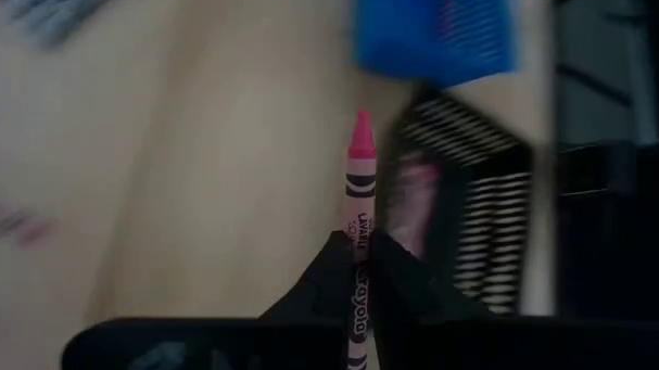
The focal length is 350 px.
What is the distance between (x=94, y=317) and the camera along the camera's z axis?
0.565 ft

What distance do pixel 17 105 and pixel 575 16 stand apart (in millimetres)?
520

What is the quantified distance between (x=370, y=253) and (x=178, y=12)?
209 millimetres

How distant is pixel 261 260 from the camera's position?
210mm

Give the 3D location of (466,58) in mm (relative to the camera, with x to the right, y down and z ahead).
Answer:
(91, -85, 236)

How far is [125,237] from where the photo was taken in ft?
0.605

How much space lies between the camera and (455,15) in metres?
0.304

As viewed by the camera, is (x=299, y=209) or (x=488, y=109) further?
(x=488, y=109)

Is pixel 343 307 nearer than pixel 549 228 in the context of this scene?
Yes

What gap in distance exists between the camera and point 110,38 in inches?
7.90

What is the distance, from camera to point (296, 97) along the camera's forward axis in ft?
0.793

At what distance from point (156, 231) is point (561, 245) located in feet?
1.090

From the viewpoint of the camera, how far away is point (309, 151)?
23.8 centimetres

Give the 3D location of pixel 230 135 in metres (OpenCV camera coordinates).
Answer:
(-0.061, -0.031, 0.218)

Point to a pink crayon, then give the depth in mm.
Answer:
[357,240], 96 mm

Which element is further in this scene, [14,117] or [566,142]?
[566,142]

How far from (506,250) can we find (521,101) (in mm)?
169

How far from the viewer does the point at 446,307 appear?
0.203 feet
